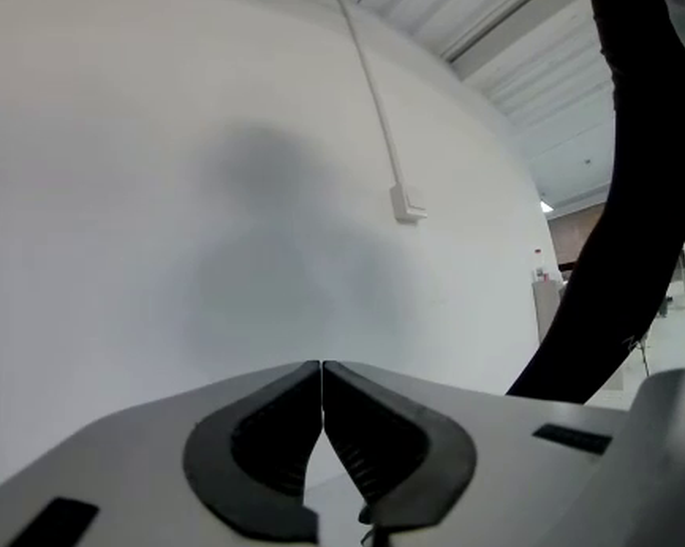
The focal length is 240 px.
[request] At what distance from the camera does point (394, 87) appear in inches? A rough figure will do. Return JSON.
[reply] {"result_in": 30}
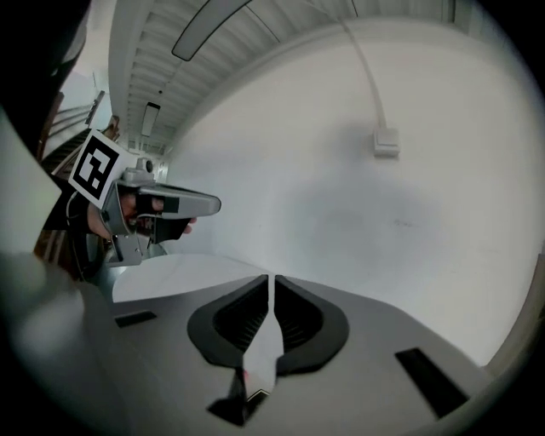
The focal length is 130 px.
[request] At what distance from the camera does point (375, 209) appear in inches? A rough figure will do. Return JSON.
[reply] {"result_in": 15}
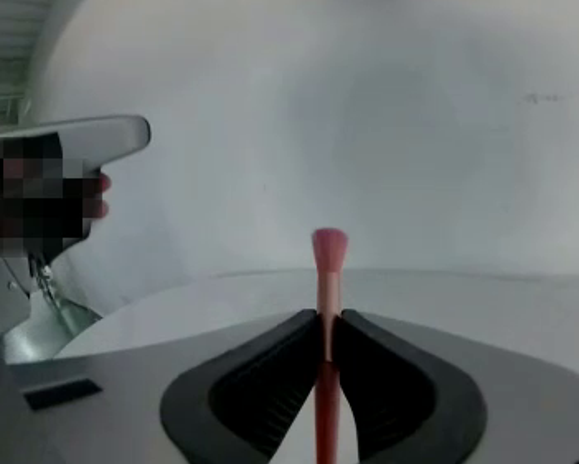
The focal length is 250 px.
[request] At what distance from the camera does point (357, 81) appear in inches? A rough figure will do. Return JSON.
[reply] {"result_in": 16}
